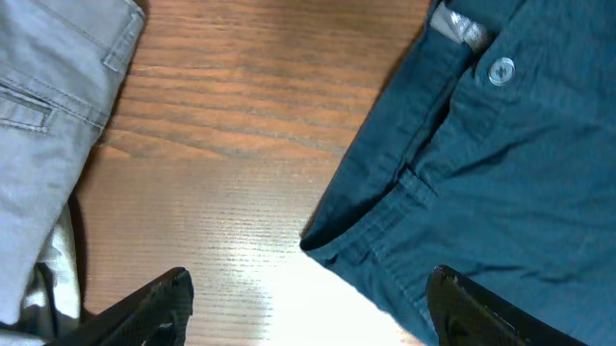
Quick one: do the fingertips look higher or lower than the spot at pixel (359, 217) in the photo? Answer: lower
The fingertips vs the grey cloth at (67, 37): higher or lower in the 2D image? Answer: lower
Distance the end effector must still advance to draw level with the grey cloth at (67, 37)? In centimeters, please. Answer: 15.5
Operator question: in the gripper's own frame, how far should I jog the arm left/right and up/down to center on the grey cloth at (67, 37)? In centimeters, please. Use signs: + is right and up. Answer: -16.2, 6.2
